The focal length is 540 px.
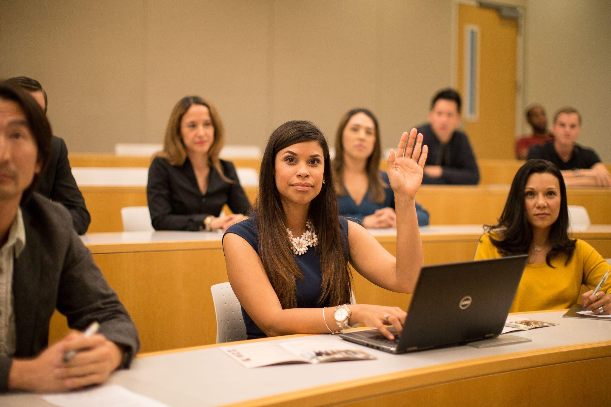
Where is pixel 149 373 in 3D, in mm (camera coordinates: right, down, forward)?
(-328, 357, 1129)

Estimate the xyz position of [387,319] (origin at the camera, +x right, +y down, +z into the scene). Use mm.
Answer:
(209, 295, 1363)

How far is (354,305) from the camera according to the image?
1.47m

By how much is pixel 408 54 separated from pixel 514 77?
1.72m

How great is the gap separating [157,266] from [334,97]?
15.6ft

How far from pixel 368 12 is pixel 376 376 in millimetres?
6332

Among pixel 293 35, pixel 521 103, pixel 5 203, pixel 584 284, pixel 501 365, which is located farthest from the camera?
pixel 521 103

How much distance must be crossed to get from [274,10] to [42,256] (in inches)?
226

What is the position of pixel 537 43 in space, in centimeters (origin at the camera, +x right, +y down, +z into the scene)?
(329, -227, 764)

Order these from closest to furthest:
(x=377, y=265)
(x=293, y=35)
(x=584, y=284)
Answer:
1. (x=377, y=265)
2. (x=584, y=284)
3. (x=293, y=35)

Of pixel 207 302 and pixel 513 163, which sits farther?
pixel 513 163

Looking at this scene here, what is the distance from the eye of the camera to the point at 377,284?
5.76 ft

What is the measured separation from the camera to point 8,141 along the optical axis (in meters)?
1.03

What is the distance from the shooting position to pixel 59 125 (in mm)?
5570

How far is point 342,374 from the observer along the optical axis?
3.73 feet

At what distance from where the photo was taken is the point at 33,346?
1138mm

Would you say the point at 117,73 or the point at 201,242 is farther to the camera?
the point at 117,73

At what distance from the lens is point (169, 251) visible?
235 cm

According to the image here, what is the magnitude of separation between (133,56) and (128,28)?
0.95 ft

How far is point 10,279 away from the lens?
1.09m

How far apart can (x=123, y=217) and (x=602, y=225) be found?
2.96 metres

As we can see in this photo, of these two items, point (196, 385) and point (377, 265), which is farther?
point (377, 265)

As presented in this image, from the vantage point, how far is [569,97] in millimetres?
7766
